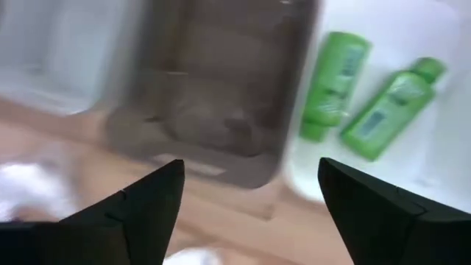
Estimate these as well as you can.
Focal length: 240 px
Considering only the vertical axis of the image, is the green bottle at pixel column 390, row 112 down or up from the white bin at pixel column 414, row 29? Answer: down
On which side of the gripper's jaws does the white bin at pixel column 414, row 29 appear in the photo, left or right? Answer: right
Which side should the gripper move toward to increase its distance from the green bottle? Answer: left
